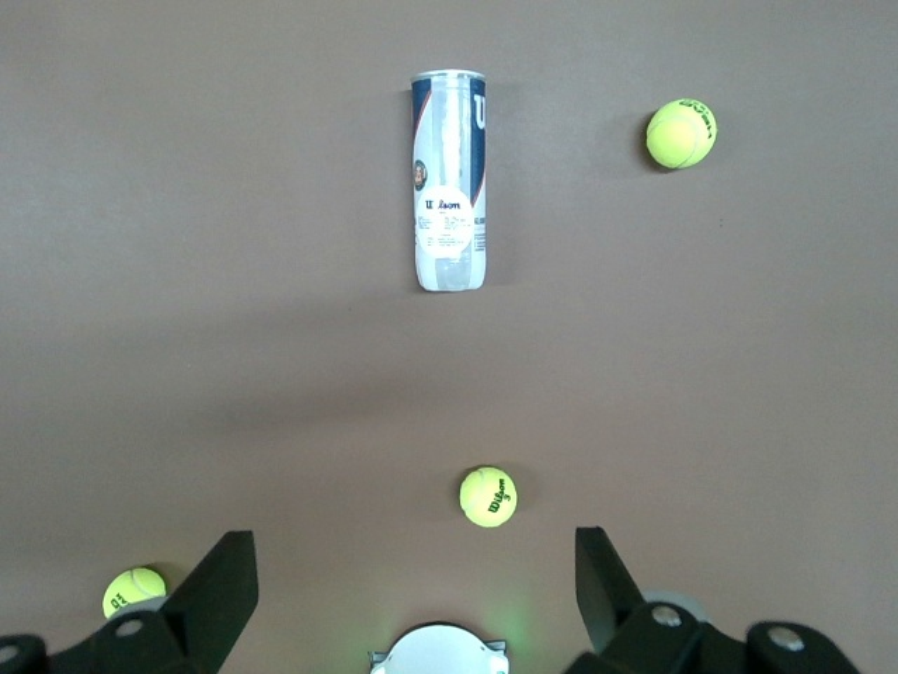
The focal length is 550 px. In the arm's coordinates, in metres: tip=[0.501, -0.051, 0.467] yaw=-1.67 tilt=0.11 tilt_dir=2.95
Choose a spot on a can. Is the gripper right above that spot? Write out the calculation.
Can: pixel (446, 97)
Spot straight below the gripper: (442, 298)
Gap right in the picture ~ 0.009 m
Gap up in the picture ~ 0.202 m
Picture right, in the arm's axes = (cos(yaw), sin(yaw)) = (cos(-1.67), sin(-1.67)) = (-0.099, -0.995)
Picture up, in the arm's axes = (-sin(yaw), cos(yaw)) = (0.995, -0.099)
Move = gap right * picture right + gap up * picture up = 0.009 * (-0.099, -0.995) + 0.202 * (0.995, -0.099) = (0.200, -0.029) m
Goal = tip + move = (0.501, -0.051) + (0.200, -0.029) = (0.701, -0.080) m
Length of the move = sqrt(0.200**2 + (-0.029)**2) = 0.202 m
Lined up (within 0.02 m)? 0.202 >= 0.02, so no
